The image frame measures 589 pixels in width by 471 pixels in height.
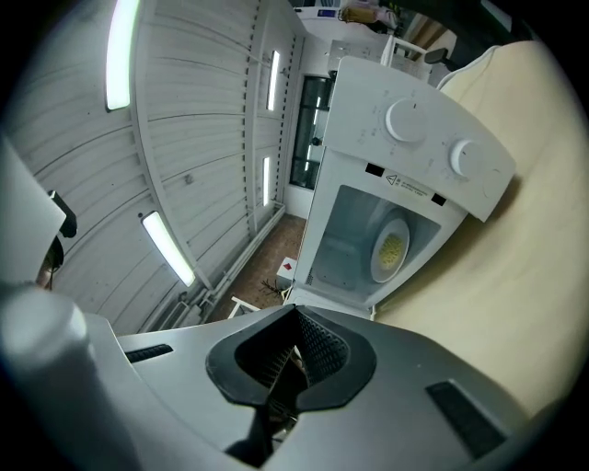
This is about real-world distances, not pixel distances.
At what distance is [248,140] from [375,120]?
127.19 inches

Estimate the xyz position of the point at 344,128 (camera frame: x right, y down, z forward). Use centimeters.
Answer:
(4.7, -9.8, 10.7)

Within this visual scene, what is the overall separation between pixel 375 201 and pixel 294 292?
1.245 feet

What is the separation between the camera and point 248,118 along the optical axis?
224.4 centimetres

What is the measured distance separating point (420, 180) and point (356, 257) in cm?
39.1

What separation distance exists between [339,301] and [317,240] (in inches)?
8.15

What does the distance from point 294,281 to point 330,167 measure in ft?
0.927

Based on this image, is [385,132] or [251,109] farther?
[251,109]

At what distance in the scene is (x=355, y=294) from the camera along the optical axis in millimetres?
347

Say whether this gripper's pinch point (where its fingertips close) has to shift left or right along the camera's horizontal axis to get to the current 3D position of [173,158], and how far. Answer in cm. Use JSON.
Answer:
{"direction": "left", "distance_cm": 158.5}

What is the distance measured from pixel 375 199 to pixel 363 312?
1.133ft

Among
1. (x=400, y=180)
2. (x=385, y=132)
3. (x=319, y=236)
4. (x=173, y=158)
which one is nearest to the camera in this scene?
(x=385, y=132)

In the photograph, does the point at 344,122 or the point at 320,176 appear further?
the point at 320,176

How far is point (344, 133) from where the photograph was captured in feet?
0.361

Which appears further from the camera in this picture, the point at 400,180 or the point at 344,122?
the point at 400,180

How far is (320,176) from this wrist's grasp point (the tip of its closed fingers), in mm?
152

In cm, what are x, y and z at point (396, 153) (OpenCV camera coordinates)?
(9.7, -7.7, 10.4)

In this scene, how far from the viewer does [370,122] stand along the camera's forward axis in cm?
9.6

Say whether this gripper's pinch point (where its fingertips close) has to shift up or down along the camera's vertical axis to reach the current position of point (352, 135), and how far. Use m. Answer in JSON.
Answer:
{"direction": "up", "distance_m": 0.145}

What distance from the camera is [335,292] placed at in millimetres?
347

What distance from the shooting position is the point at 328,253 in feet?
1.535

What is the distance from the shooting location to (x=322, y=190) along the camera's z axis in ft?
0.609

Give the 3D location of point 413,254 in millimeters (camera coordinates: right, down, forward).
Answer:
(212, 37, 201)

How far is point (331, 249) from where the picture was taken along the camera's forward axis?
48.6 centimetres

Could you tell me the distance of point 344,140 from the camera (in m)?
0.114

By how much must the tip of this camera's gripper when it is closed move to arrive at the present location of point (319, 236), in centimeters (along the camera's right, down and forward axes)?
(5.1, -4.8, 12.9)

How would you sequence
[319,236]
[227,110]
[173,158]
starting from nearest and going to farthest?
[319,236] → [173,158] → [227,110]
